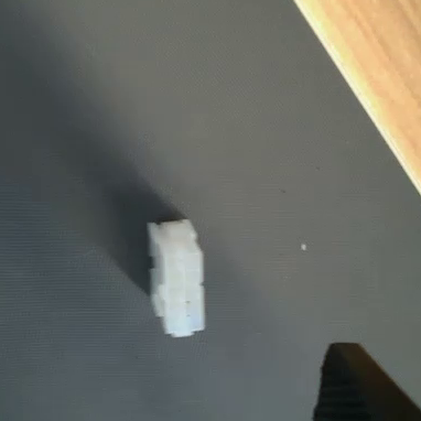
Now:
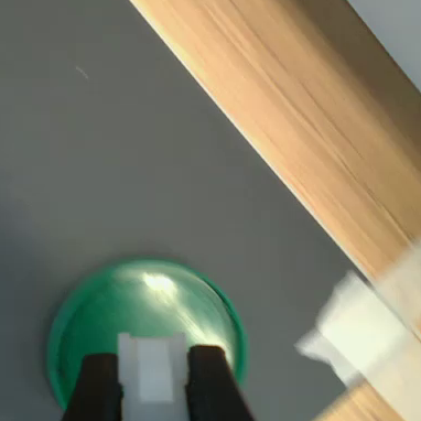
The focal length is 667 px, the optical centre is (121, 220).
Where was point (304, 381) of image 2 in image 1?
out of view
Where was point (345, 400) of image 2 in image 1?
out of view
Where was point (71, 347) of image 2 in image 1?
out of view
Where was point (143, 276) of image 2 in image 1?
out of view
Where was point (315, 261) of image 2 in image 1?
out of view
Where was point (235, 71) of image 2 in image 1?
out of view
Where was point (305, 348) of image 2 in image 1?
out of view
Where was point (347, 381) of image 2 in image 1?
out of view
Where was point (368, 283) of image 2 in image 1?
out of view
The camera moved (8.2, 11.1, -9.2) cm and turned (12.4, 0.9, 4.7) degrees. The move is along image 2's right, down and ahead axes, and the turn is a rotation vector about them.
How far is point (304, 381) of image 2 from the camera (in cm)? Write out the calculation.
Match in image 1: out of view, so can't triangulate
Estimated depth ≈ 31.3 cm
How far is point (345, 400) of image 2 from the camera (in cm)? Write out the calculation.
Match in image 1: out of view, so can't triangulate
Estimated depth ≈ 31.7 cm
